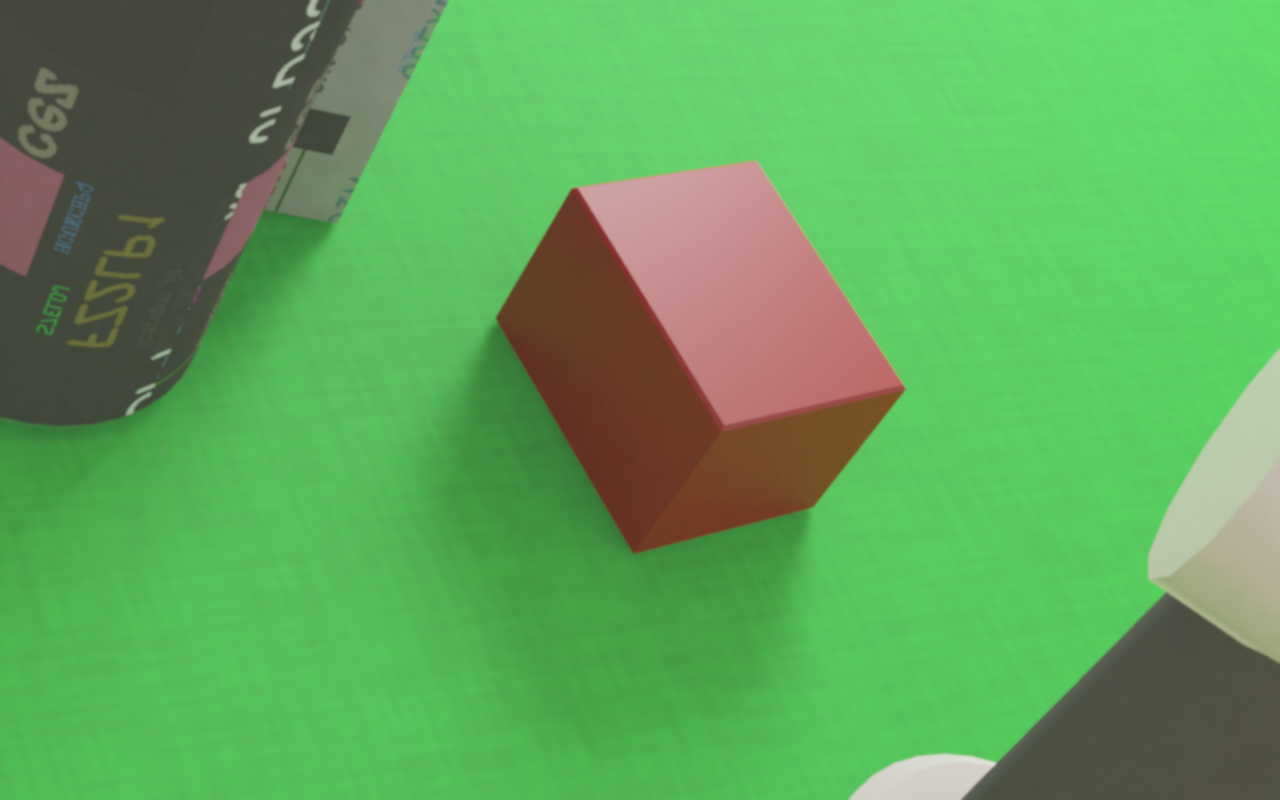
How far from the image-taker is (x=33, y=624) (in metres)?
0.46

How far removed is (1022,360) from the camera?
612 mm

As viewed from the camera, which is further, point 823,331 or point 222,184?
point 823,331

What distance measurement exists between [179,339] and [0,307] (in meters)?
0.04

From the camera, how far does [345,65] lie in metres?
0.51

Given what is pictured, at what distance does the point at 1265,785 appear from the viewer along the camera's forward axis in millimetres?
395

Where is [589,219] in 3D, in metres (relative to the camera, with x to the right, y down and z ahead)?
(-0.010, -0.036, 0.517)

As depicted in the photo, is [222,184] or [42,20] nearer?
[42,20]

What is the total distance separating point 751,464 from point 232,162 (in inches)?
5.16

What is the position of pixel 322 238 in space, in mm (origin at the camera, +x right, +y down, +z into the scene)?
(-66, -34, 544)

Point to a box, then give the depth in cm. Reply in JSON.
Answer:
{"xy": [695, 352], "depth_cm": 50.4}

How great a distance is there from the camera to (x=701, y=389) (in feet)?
1.64

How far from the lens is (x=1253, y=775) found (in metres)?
0.39

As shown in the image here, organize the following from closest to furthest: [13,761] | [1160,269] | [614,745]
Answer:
1. [13,761]
2. [614,745]
3. [1160,269]

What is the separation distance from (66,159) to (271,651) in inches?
3.97

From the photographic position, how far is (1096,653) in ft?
1.85

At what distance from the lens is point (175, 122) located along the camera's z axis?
422mm

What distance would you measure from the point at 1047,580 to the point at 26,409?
0.23 metres
